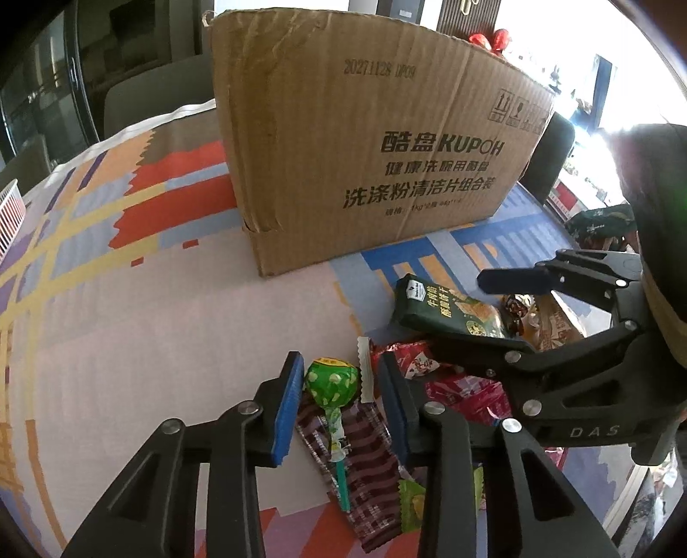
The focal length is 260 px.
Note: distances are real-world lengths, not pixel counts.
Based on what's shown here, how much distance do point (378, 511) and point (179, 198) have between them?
284 millimetres

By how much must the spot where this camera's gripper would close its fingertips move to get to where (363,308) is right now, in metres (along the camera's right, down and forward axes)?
(0.015, -0.024, 0.033)

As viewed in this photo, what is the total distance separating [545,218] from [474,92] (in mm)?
260

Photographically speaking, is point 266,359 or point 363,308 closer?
point 266,359

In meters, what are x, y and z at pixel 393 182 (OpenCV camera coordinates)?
(0.029, -0.061, 0.136)

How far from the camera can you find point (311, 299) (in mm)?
163

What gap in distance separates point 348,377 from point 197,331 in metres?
0.096

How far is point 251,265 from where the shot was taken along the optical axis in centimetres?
17.3

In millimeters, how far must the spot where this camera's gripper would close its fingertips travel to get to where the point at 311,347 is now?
23

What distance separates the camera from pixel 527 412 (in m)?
0.066

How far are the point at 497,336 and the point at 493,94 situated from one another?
0.465 ft

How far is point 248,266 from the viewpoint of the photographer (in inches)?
6.78

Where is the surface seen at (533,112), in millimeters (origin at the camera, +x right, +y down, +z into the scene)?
(135, -125, 114)

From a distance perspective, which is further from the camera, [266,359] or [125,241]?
[125,241]

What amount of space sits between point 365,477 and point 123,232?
270 millimetres

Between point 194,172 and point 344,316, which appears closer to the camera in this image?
point 344,316

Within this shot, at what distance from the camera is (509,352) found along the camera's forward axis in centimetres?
9.3

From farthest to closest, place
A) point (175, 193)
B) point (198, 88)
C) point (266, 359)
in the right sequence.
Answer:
point (198, 88), point (175, 193), point (266, 359)

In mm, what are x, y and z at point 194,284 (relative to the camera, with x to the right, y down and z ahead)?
(-99, -5, 160)

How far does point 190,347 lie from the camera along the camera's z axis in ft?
0.451

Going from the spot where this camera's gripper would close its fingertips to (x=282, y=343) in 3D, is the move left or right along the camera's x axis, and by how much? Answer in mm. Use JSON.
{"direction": "left", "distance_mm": 33}

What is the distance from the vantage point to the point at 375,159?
11.7cm

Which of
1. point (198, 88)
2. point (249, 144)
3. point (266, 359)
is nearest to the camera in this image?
point (249, 144)

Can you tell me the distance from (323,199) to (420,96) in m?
0.071

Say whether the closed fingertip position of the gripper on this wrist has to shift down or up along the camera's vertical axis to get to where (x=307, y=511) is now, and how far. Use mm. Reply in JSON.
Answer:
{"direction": "down", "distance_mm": 75}

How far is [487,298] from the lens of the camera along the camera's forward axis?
0.179m

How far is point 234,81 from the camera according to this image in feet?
0.203
